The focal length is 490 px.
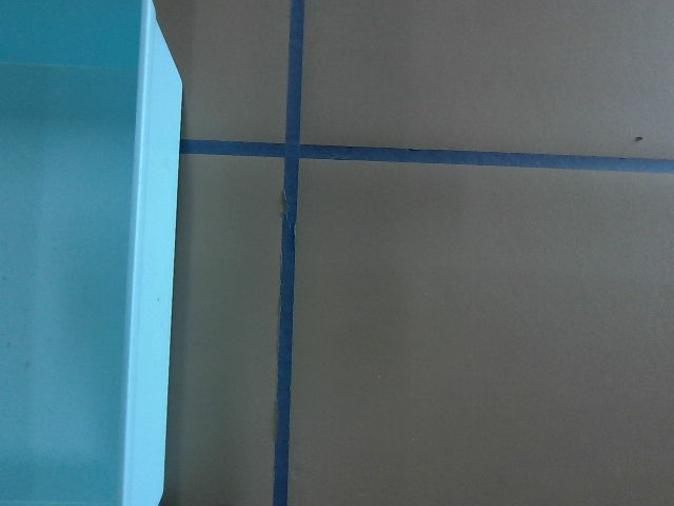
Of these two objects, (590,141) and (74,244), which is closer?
(74,244)

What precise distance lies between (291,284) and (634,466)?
0.946ft

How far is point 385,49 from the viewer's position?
36.0 centimetres

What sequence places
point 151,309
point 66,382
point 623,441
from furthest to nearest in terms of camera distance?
1. point 623,441
2. point 66,382
3. point 151,309

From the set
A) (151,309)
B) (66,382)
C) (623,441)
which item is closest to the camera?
(151,309)

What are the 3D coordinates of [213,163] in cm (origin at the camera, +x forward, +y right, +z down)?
(35.1, -9.0, -6.3)

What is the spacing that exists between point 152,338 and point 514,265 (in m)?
0.253

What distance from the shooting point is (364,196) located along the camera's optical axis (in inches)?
14.01

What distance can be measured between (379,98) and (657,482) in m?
0.352

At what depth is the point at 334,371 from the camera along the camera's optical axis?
13.82 inches

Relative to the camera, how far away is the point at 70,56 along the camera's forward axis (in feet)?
1.104

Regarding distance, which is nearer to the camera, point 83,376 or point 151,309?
point 151,309

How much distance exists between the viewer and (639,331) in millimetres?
363

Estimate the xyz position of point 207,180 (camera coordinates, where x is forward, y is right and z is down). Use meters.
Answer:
(0.350, -0.094, -0.051)

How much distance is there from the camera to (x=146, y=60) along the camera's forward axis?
24.0cm

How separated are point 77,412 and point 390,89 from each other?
0.320m

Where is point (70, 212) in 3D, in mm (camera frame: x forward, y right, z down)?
(342, -189, -27)

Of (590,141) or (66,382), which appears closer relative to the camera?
(66,382)

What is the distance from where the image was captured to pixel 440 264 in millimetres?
357

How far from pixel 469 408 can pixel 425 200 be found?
15.5 cm

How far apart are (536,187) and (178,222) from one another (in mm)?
263

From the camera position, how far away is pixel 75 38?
0.318m

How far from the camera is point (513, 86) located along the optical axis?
1.194ft
